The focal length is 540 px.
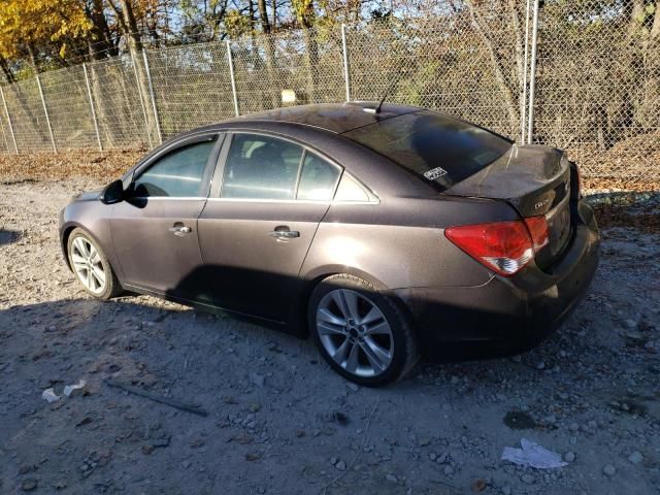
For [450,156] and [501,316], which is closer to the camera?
[501,316]

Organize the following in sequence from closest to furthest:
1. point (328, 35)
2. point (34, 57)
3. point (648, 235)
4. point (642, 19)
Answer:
point (648, 235) < point (642, 19) < point (328, 35) < point (34, 57)

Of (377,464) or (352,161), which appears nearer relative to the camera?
(377,464)

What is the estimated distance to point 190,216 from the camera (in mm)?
3896

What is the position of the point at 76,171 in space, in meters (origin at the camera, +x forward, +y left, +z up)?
(13.09, 6.09, 1.82)

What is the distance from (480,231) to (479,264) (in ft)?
0.55

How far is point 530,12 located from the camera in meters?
7.14

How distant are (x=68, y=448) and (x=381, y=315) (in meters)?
1.89

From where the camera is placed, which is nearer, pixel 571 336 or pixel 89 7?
pixel 571 336

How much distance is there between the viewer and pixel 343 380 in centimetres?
341

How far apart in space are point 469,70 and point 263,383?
6.01 metres

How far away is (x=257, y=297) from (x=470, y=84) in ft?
18.3

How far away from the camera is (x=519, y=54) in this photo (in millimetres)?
7344

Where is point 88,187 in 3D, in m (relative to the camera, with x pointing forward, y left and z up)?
(11.02, 4.89, 1.22)

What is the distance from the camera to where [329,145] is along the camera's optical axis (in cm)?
331

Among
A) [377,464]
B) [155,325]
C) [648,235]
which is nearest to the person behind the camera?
[377,464]

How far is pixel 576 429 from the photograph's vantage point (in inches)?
109

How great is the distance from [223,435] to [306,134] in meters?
1.87

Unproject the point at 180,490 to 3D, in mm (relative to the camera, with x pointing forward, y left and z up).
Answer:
(2643, 723, -1179)

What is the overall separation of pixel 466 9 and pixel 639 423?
6474 mm

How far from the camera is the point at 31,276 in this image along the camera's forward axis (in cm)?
573

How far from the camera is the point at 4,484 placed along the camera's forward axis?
2.79 metres

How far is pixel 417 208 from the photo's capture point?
2.92 m
